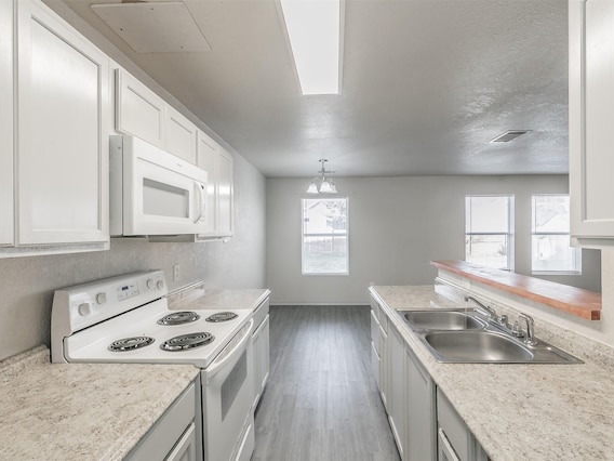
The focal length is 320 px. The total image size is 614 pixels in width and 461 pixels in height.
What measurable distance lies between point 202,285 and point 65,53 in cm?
223

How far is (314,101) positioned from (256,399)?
232 cm

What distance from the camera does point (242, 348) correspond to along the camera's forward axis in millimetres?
1782

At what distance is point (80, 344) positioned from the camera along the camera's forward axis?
138cm

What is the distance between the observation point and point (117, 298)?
1647mm

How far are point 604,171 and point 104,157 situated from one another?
5.22 ft

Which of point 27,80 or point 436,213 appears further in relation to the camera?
point 436,213

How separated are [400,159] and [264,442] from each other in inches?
150

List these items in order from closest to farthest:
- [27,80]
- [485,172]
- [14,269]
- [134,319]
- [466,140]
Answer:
[27,80]
[14,269]
[134,319]
[466,140]
[485,172]

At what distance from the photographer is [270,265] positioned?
20.2ft

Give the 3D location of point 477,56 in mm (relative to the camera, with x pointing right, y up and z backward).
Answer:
(1003, 1021, -1900)

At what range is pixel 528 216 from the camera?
19.7 ft

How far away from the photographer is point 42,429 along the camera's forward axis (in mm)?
884

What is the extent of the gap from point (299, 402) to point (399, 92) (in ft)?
8.43

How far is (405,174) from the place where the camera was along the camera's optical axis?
19.3ft

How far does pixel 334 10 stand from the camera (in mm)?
1444

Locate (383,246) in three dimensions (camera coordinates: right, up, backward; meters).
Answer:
(1.44, -0.29, -6.11)

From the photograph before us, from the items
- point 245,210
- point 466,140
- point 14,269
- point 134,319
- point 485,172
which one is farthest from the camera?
point 485,172

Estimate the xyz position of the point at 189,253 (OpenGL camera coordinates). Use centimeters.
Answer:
(-101, -20, -281)

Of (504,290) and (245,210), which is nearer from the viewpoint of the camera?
(504,290)

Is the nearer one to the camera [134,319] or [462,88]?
[134,319]

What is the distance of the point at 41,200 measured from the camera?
963 millimetres

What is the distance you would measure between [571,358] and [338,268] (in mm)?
4907
